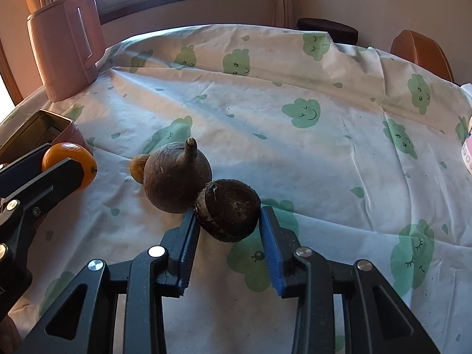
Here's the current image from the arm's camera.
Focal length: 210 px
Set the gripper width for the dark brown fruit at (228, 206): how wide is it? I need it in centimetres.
Approximately 3.4 cm.
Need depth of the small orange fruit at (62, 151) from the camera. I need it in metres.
Approximately 0.093 m.
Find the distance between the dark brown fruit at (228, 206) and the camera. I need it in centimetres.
Approximately 10.5 cm.
